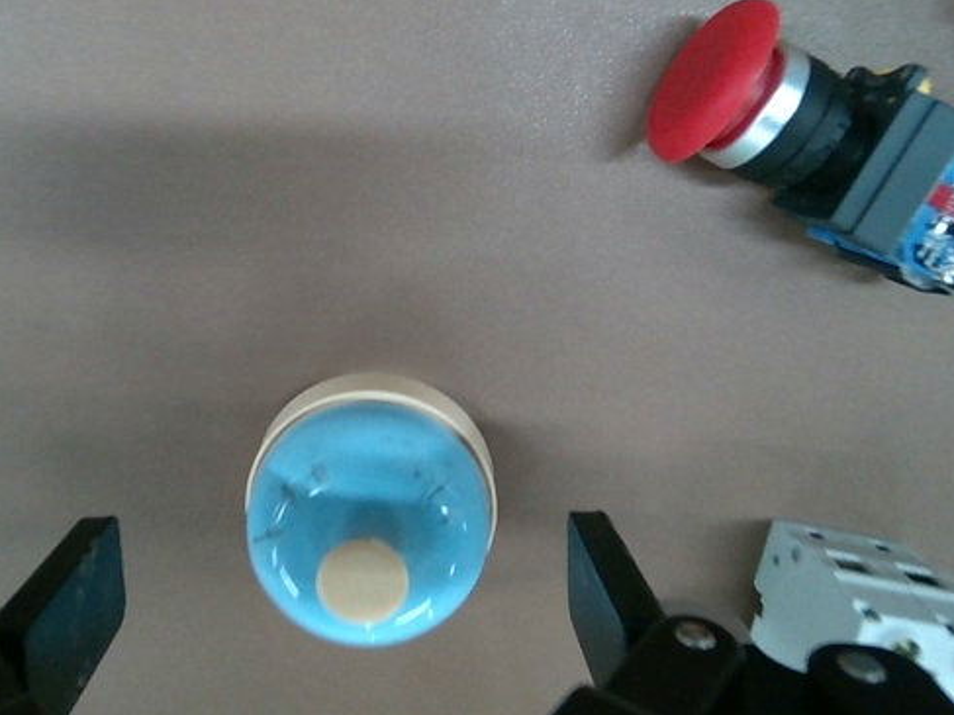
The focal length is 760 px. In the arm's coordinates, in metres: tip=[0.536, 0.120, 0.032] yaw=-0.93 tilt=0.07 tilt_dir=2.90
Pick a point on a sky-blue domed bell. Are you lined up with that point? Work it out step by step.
Sky-blue domed bell: pixel (373, 533)
Where the gripper would land: (344, 524)
Error right in the image: about 0.006 m
Error up in the image: about -0.002 m
Image right, in the arm's axes = (cos(yaw), sin(yaw)) = (cos(-0.93), sin(-0.93)) = (0.598, -0.802)
Image up, in the arm's axes = (-sin(yaw), cos(yaw)) = (0.802, 0.598)
Move = error right * image right + error up * image up = 0.006 * (0.598, -0.802) + (-0.002) * (0.802, 0.598) = (0.002, -0.006) m
Target = tip + move = (0.536, 0.120) + (0.002, -0.006) = (0.538, 0.114) m
Distance to move = sqrt(0.002^2 + (-0.006)^2) = 0.006 m
Lined up (within 0.02 m)? 0.006 < 0.02, so yes
